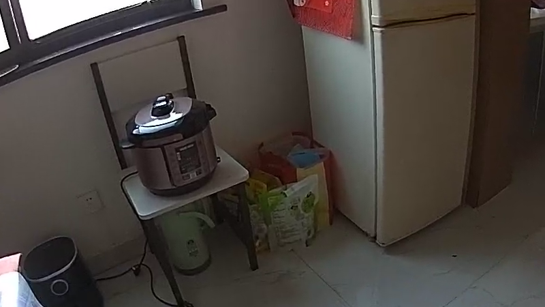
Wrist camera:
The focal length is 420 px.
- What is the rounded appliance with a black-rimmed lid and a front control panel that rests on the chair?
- An electric pressure cooker
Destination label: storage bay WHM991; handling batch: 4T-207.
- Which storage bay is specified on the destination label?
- The destination label specifies storage bay WHM991.
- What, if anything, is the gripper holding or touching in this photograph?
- No gripper is visible in the photograph, and nothing is seen being held or touched.
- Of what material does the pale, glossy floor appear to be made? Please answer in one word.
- Tile
- Set the gripper width for the pressure cooker at x=172, y=145: how wide is it? In meters, please.
- 0.26 m, roughly.
